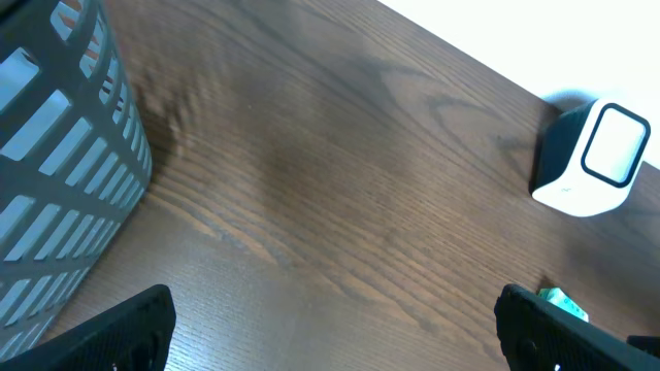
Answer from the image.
sideways offset the grey slatted basket at x=74, y=145 vs gripper
Answer in mm.
=> Left by 142 mm
How far ahead along the tool axis is the grey slatted basket at x=74, y=145 from the TCP? Answer in mm.
=> 104 mm
Which way, up or down in its own camera frame, should the end effector shift to point directly at the grey slatted basket at x=74, y=145?
=> Up
